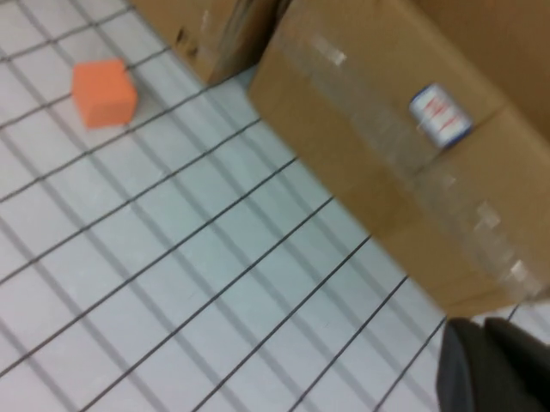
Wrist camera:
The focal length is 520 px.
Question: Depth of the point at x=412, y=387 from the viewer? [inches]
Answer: 16.8 inches

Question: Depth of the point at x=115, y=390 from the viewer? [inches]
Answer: 13.3 inches

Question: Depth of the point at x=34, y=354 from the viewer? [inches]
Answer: 13.0 inches

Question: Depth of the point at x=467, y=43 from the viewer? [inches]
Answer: 18.9 inches

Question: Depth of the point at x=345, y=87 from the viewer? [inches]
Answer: 15.0 inches

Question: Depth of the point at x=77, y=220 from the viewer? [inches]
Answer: 14.7 inches

